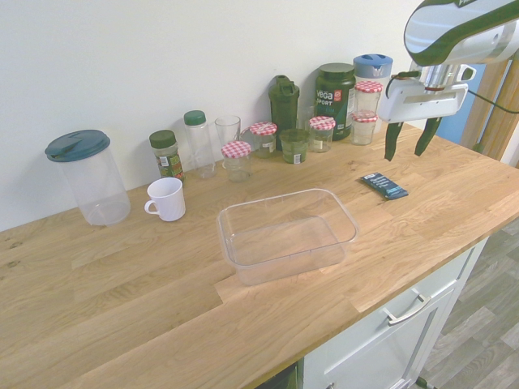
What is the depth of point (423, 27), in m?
0.467
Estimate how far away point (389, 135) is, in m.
0.687
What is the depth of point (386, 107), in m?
0.624
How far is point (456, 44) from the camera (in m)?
0.453
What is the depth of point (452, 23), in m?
0.433
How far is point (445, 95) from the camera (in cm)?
65.3
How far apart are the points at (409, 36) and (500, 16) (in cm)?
13.2
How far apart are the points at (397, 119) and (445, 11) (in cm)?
22.6
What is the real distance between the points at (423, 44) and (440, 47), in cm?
2.5
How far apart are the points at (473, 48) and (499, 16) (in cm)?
9.7
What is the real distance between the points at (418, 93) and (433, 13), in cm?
19.2
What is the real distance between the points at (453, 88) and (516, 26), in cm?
18.4
